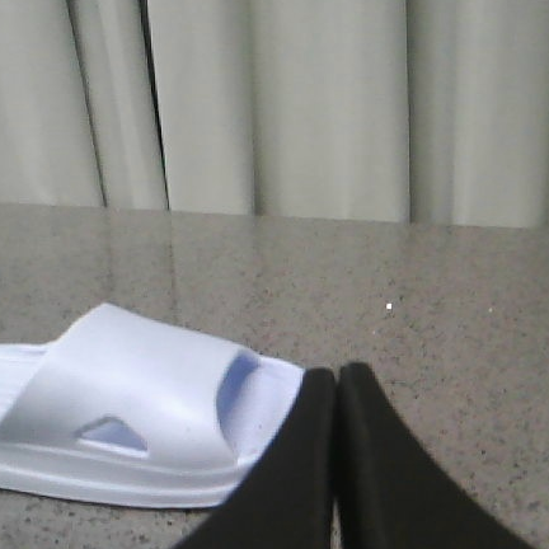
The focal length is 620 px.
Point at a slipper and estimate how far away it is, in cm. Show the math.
Position in the image: (135, 409)
Edge pixels: (95, 501), (122, 310)
Span in the image = √((122 − 95)² + (501 − 310)²) = 193 px
Physical span ≈ 9.1 cm
Depth = focal length × physical span ÷ span in the image = 620 × 9.1 ÷ 193 = 29.2 cm
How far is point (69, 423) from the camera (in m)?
0.27
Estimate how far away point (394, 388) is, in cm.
35.4
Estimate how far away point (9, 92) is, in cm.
67.0
